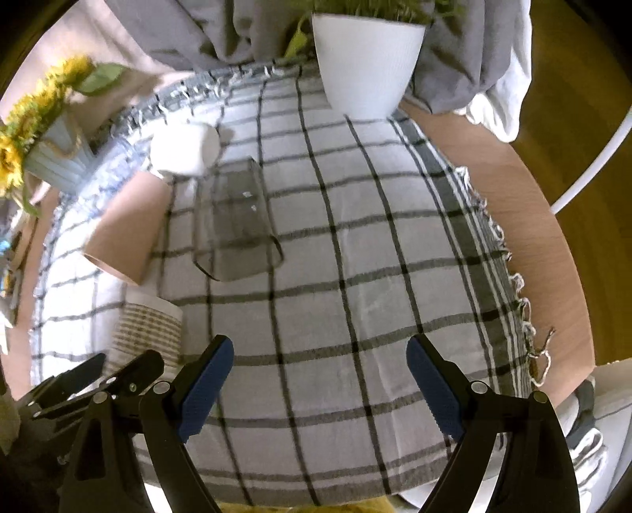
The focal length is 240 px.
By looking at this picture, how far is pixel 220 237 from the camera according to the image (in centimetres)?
22.3

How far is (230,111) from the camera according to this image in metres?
0.309

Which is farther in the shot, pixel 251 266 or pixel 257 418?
pixel 251 266

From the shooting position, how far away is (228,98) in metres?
0.326

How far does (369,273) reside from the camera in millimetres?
204

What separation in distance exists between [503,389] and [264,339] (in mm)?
226

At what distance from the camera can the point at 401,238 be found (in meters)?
0.216

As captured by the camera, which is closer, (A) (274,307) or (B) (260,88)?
(A) (274,307)

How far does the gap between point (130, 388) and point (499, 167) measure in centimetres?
47.0

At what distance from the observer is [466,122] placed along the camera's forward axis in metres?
0.303

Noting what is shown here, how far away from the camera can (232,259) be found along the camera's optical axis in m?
0.214

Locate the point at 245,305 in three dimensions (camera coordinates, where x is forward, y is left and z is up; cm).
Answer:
(19.8, 6.2, -3.0)

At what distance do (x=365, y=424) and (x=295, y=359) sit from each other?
0.077 metres

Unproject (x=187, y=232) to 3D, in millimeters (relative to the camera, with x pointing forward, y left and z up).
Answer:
(228, 139, 40)

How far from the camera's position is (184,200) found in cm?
24.4

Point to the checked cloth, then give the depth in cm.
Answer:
(356, 276), 20.4 cm

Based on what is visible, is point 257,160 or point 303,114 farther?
point 303,114

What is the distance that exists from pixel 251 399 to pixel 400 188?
0.246m
